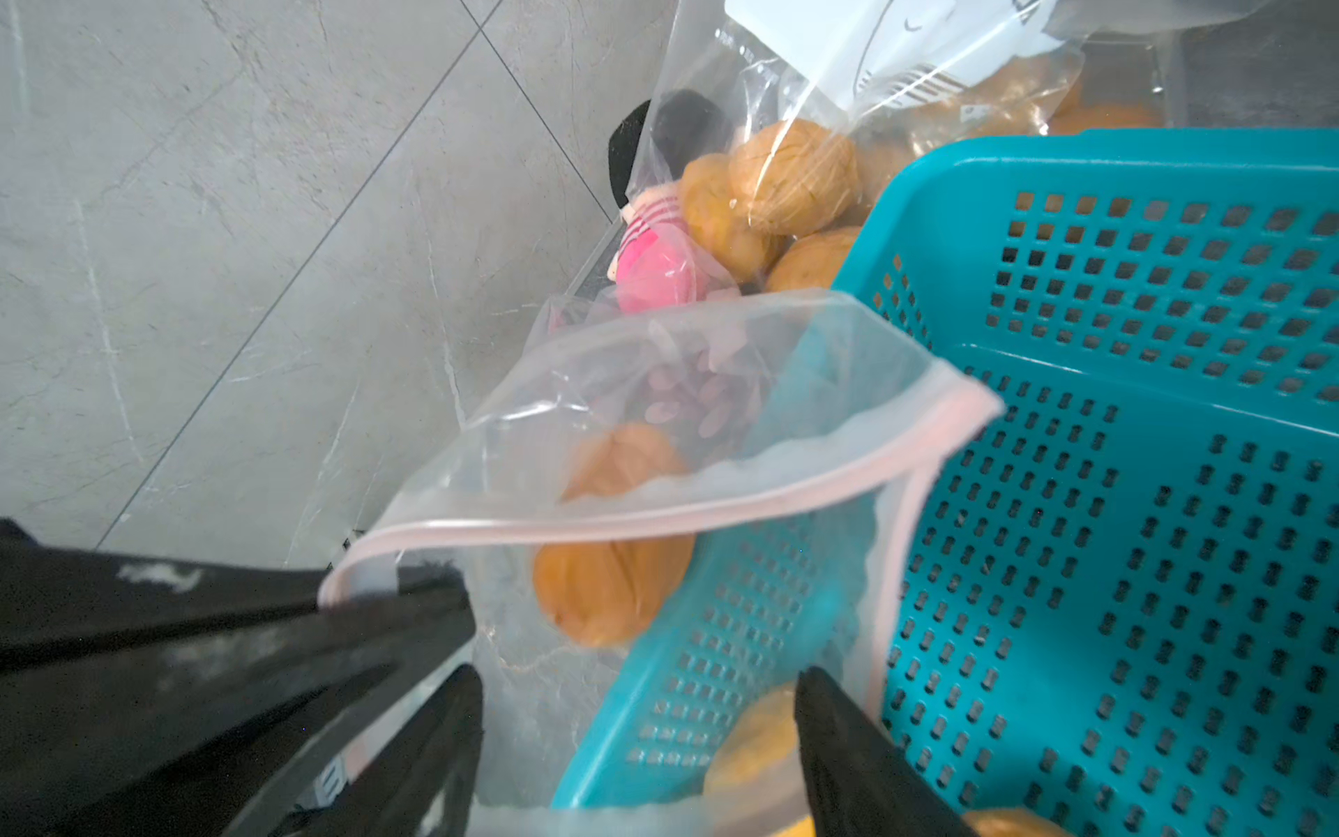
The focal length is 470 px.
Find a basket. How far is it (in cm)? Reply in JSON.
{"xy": [1113, 684], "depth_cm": 19.6}
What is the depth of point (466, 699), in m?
0.09
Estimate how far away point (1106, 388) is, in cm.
23.2
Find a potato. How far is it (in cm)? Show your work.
Pixel: (792, 169)
Opposite edges: (730, 187), (857, 169)
Apparent size = √((857 - 730)² + (187 - 169)²) = 128 px
Physical size ≈ 6.5 cm
Distance = focal length × physical size / apparent size = 470 × 6.5 / 128 = 23.9 cm
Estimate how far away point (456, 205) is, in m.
0.44
